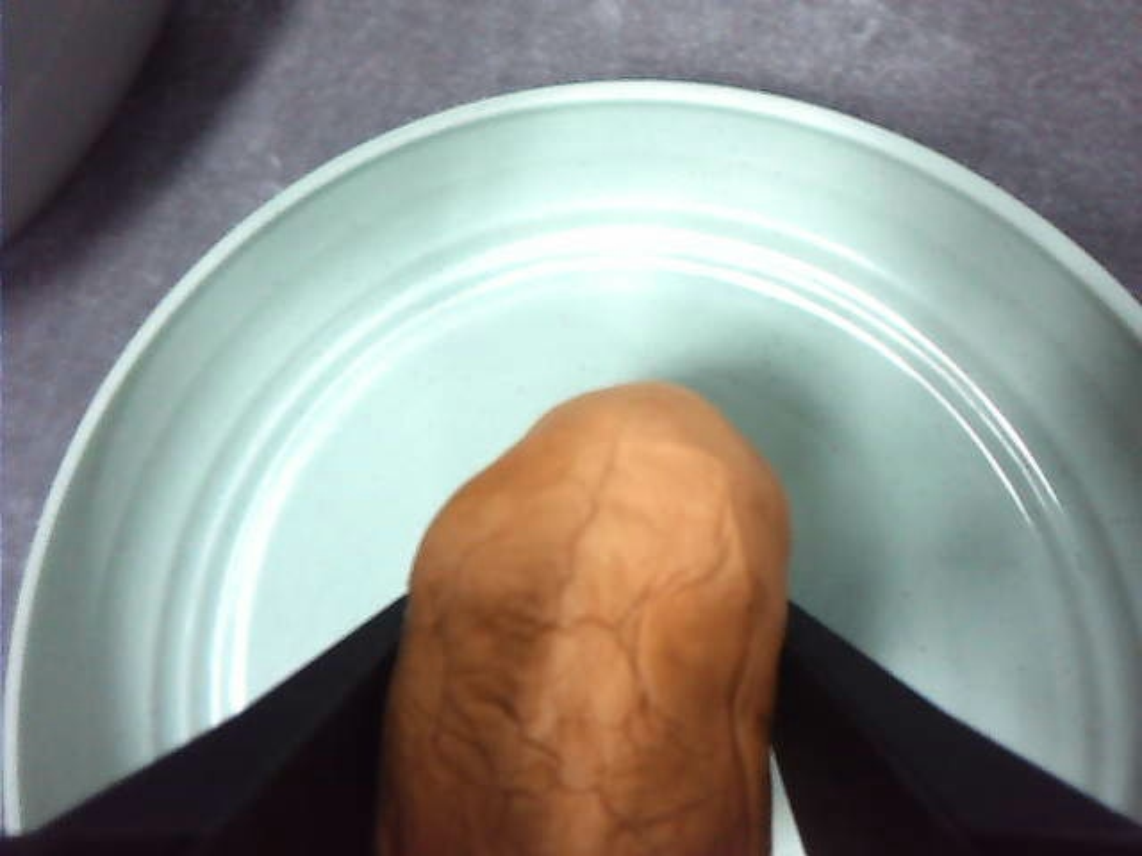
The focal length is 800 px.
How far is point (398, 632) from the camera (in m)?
0.107
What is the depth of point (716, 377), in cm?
14.4
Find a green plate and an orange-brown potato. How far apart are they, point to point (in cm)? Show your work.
Green plate: at (925, 355), depth ~ 13.3 cm
Orange-brown potato: at (584, 678), depth ~ 7.6 cm
Gap across the image ~ 6.6 cm
Depth gap = 13.3 - 7.6 = 5.7 cm
Distance = sqrt(gap across the image**2 + depth gap**2) = sqrt(6.6**2 + 5.7**2) = 8.7 cm
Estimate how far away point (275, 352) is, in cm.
15.3
